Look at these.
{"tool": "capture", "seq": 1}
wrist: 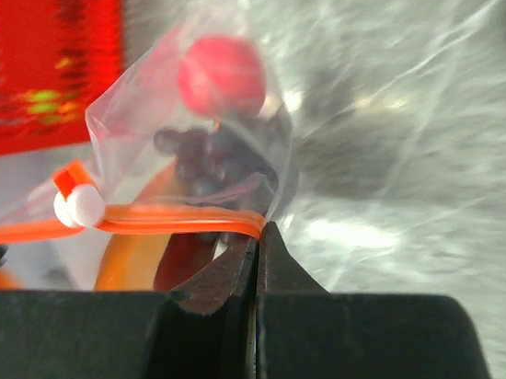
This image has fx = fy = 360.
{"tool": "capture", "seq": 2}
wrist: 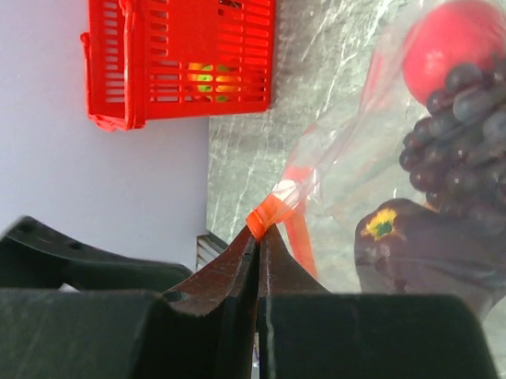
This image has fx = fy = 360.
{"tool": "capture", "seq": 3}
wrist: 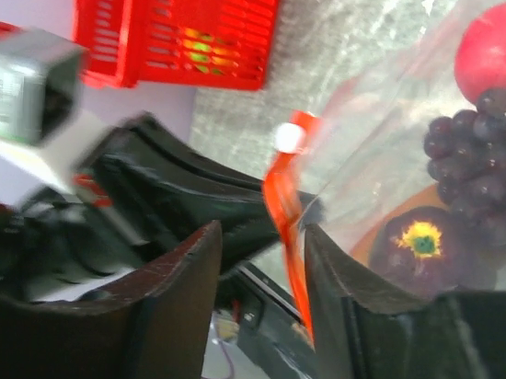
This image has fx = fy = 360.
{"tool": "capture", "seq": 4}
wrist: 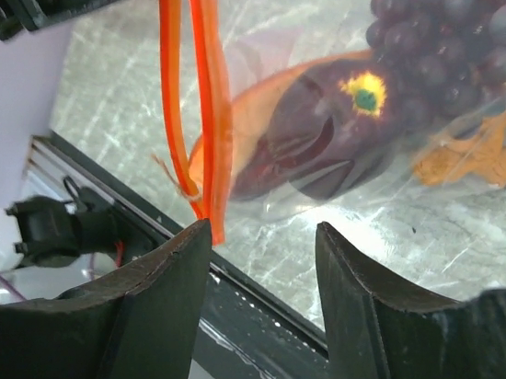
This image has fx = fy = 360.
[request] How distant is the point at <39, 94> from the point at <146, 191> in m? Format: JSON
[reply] {"estimate_m": 0.339}
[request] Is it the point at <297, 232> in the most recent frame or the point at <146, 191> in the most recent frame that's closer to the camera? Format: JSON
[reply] {"estimate": "point at <297, 232> in the most recent frame"}
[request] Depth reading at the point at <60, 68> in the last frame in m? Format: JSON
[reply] {"estimate_m": 0.694}
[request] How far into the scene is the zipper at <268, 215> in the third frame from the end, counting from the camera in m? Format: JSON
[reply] {"estimate_m": 0.142}
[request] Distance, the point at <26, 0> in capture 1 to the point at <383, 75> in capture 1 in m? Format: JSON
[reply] {"estimate_m": 0.429}
